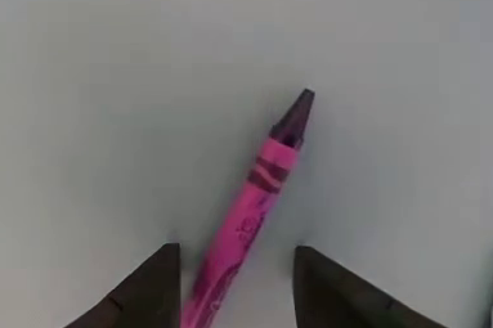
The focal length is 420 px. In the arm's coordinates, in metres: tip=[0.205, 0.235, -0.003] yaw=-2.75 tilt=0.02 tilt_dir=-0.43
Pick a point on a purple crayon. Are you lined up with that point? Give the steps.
Purple crayon: at (245, 223)
Going straight down, the gripper lands at: (237, 264)
Offset right in the image ≈ 0.001 m
Offset up in the image ≈ 0.014 m
Image right, in the arm's axes = (cos(yaw), sin(yaw)) = (cos(-2.75), sin(-2.75)) = (-0.924, -0.382)
Image up, in the arm's axes = (-sin(yaw), cos(yaw)) = (0.382, -0.924)
Move = offset right × image right + offset up × image up = 0.001 × (-0.924, -0.382) + 0.014 × (0.382, -0.924) = (0.004, -0.013) m
New position = tip + move = (0.205, 0.235) + (0.004, -0.013) = (0.209, 0.222) m
Distance to move = √(0.004² + (-0.013)²) = 0.014 m
Lined up (within 0.02 m)? 0.014 < 0.02, so yes
